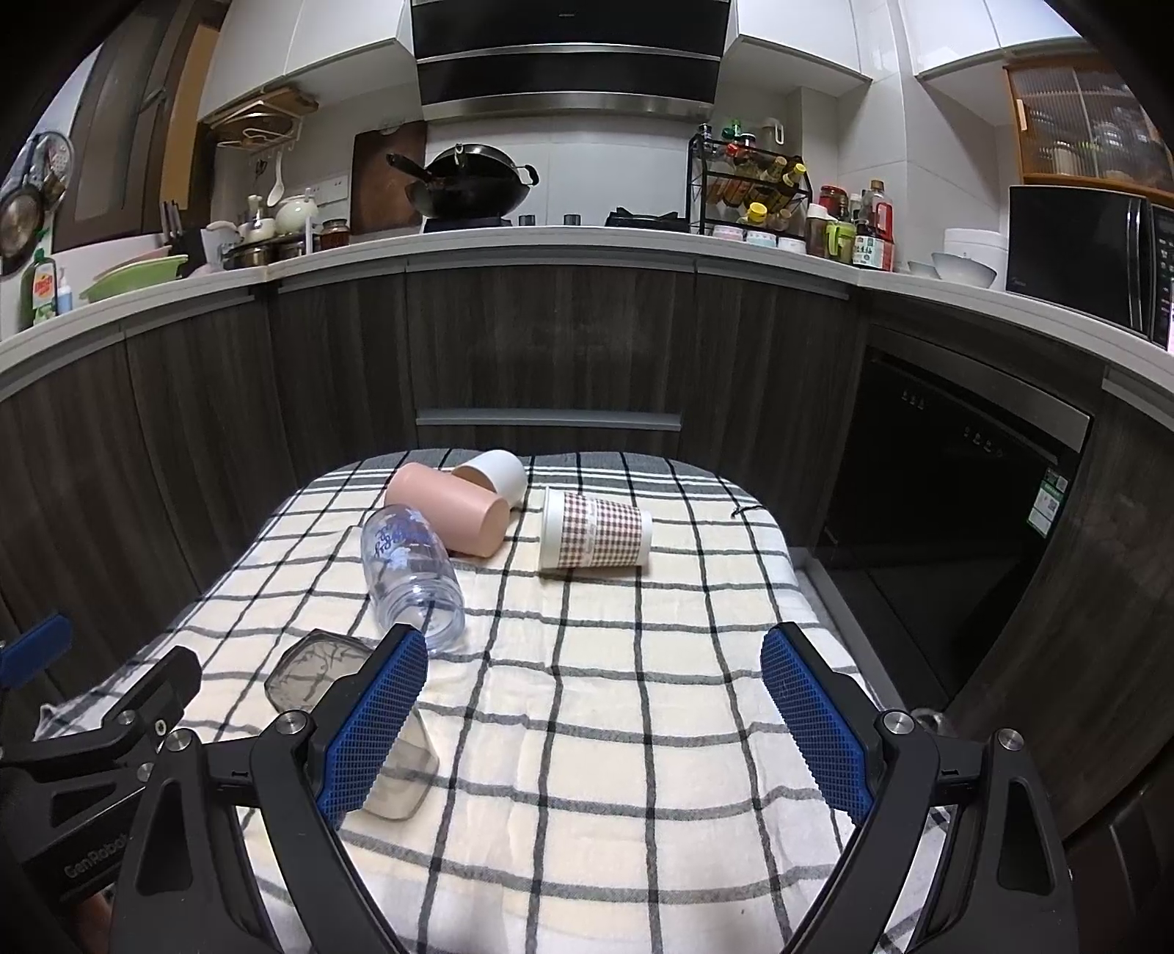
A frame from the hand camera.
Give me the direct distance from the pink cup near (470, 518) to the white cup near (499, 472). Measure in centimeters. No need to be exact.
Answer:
7 cm
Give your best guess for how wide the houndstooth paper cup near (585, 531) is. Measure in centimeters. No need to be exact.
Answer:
6 cm
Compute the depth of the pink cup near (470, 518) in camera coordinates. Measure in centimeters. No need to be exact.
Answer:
38 cm
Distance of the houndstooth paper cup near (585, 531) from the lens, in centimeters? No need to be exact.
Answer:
36 cm
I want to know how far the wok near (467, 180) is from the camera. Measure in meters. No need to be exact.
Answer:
0.81 m
